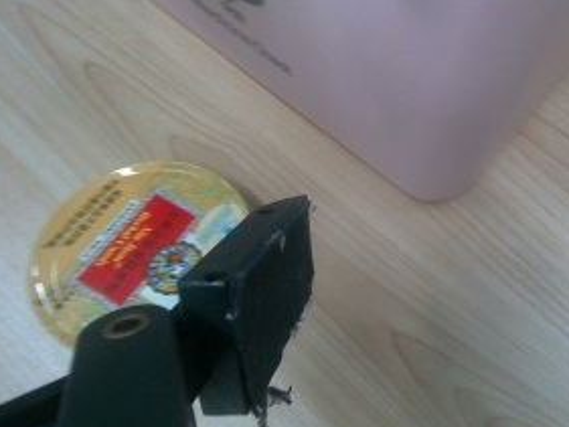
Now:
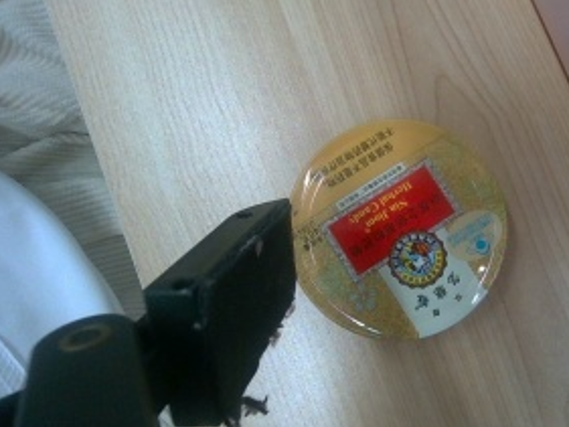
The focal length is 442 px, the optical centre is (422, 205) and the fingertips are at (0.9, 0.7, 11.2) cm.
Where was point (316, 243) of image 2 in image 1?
[68, 298]
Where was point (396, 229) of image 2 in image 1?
[146, 253]
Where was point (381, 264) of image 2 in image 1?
[141, 286]
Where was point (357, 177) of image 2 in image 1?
[94, 227]
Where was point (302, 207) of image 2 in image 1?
[44, 274]
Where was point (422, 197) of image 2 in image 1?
[162, 218]
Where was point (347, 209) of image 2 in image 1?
[92, 256]
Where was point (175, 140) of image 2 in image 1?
out of view
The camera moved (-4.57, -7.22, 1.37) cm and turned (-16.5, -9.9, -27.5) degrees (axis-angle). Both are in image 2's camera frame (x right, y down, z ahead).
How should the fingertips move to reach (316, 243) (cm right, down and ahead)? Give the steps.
In image 1: (68, 298)
Lens distortion: small
Without the rotation = (68, 298) rotated by (16.5, 9.9, 27.5) degrees = (195, 28)
Shift in y = 28 - 243 = -215 px
Pixels from centre = 28 - 205 = -177 px
Depth = (focal length · move down - pixels from centre · move ahead) / shift = (442 · (-7.22) - (-177) · 1.37) / (-215) = (-3191.24 - (-242.49)) / (-215) = -2948.75 / (-215) = 13.7 cm
Right of the camera = (x - centre x) · depth / focal length = (316 - 422) · 13.7 / 442 = -3.3 cm
Down from the camera = (y - centre y) · depth / focal length = (243 - 205) · 13.7 / 442 = 1.2 cm
Offset = (right, down, depth) - fingertips = (-3.3, 1.2, 13.7) - (0.9, 0.7, 11.2) = (-4.2, 0.5, 2.5) cm
If I closed now, would that point be between the fingertips? no
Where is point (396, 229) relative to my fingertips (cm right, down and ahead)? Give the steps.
In image 1: (146, 253)
Lens distortion: small
Without the rotation = (146, 253) rotated by (16.5, 9.9, 27.5) degrees = (268, 19)
Shift in y = 19 - 229 = -210 px
Pixels from centre = 19 - 205 = -186 px
Depth = (focal length · move down - pixels from centre · move ahead) / shift = (442 · (-7.22) - (-186) · 1.37) / (-210) = (-3191.24 - (-254.82)) / (-210) = -2936.42 / (-210) = 14.0 cm
Right of the camera = (x - centre x) · depth / focal length = (396 - 422) · 14.0 / 442 = -0.8 cm
Down from the camera = (y - centre y) · depth / focal length = (229 - 205) · 14.0 / 442 = 0.8 cm
Offset = (right, down, depth) - fingertips = (-0.8, 0.8, 14.0) - (0.9, 0.7, 11.2) = (-1.7, 0.1, 2.8) cm
If I closed now, would that point be between the fingertips? no
